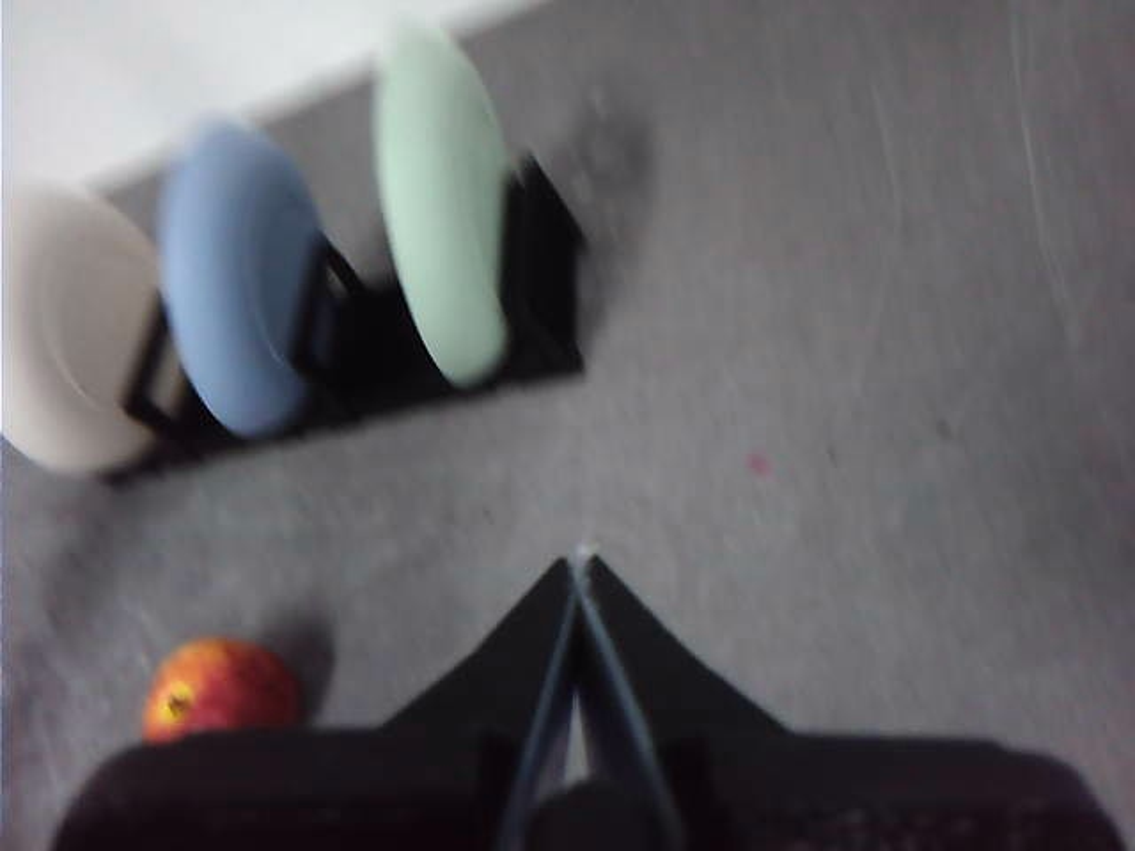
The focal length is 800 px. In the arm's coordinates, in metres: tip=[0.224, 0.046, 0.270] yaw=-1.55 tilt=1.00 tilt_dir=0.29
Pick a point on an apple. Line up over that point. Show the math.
Apple: pixel (219, 683)
Spot straight below the gripper: (815, 800)
Gap right in the picture ≈ -0.288 m
Gap up in the picture ≈ 0.063 m
Picture right, in the arm's axes = (cos(yaw), sin(yaw)) = (cos(-1.55), sin(-1.55)) = (0.021, -1.000)
Picture up, in the arm's axes = (-sin(yaw), cos(yaw)) = (1.000, 0.021)
Move = gap right · picture right + gap up · picture up = -0.288 · (0.021, -1.000) + 0.063 · (1.000, 0.021) = (0.057, 0.289) m
Goal = tip + move = (0.224, 0.046) + (0.057, 0.289) = (0.281, 0.335) m
Distance to move = √(0.057² + 0.289²) = 0.295 m
Already lined up (within 0.02 m)? 0.295 ≥ 0.02, so no
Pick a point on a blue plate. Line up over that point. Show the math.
Blue plate: pixel (238, 231)
Spot straight below the gripper: (815, 800)
Gap right in the picture ≈ -0.235 m
Gap up in the picture ≈ 0.265 m
Picture right, in the arm's axes = (cos(yaw), sin(yaw)) = (cos(-1.55), sin(-1.55)) = (0.021, -1.000)
Picture up, in the arm's axes = (-sin(yaw), cos(yaw)) = (1.000, 0.021)
Move = gap right · picture right + gap up · picture up = -0.235 · (0.021, -1.000) + 0.265 · (1.000, 0.021) = (0.260, 0.241) m
Goal = tip + move = (0.224, 0.046) + (0.260, 0.241) = (0.484, 0.287) m
Distance to move = √(0.260² + 0.241²) = 0.355 m
Already lined up (within 0.02 m)? 0.355 ≥ 0.02, so no
